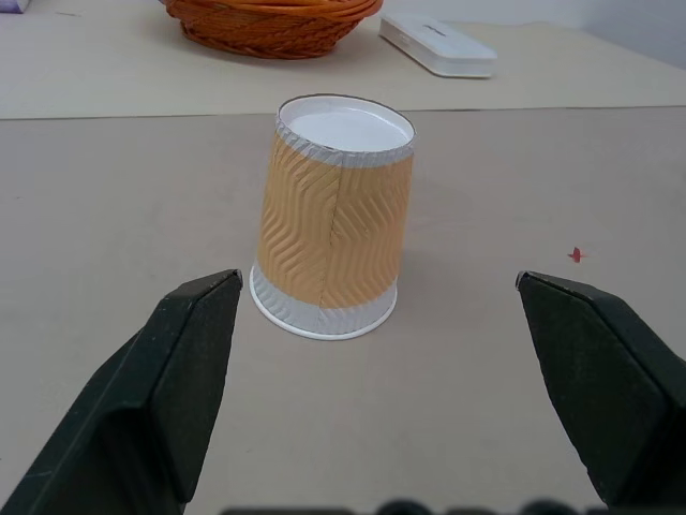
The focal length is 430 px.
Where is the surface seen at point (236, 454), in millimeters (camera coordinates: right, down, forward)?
(-37, 68, 146)

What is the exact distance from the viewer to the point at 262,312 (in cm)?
19.6

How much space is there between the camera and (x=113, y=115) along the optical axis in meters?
0.332

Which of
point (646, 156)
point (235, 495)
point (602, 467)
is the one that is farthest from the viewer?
point (646, 156)

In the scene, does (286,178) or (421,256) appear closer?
(286,178)

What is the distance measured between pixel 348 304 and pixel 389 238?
34mm

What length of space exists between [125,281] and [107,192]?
0.272 ft

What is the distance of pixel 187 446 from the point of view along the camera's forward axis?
0.069m

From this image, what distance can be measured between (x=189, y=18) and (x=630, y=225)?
1.516 feet

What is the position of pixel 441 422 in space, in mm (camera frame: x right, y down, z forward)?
(38, 64, 164)

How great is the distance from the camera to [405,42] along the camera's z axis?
1.822ft

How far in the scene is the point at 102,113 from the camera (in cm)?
33.3

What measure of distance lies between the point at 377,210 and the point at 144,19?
540 millimetres

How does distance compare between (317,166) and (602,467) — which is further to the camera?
(317,166)

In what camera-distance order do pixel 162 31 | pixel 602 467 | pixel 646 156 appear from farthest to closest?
pixel 162 31 > pixel 646 156 > pixel 602 467

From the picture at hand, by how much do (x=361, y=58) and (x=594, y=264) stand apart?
39.6 cm

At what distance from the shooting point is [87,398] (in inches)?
2.38

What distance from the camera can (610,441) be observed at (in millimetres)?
68

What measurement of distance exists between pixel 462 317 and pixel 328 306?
69mm

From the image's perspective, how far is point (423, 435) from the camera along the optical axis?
0.522 ft

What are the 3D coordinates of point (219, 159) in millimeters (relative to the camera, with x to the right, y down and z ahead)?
(-87, -71, 300)

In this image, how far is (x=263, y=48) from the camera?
466 mm

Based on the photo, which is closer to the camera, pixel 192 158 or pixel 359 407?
pixel 359 407
